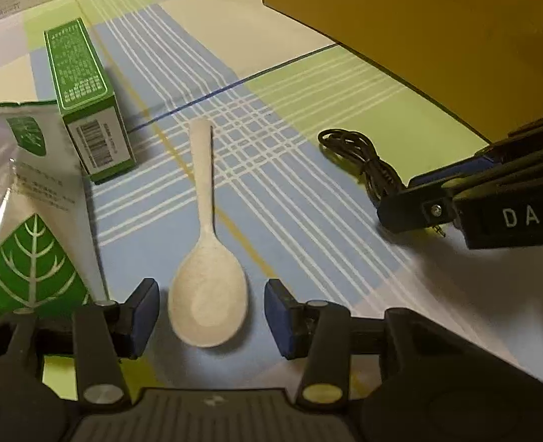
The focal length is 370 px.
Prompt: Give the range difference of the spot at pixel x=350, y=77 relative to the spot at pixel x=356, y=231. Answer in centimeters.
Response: ~7.8 centimeters.

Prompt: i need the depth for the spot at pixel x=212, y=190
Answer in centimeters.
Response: ~21.0 centimeters.

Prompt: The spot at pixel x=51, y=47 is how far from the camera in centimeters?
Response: ~19.5 centimeters.

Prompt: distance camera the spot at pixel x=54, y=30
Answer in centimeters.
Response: ~20.7 centimeters.

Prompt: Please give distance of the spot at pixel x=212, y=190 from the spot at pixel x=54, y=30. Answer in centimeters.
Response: ~16.5 centimeters.

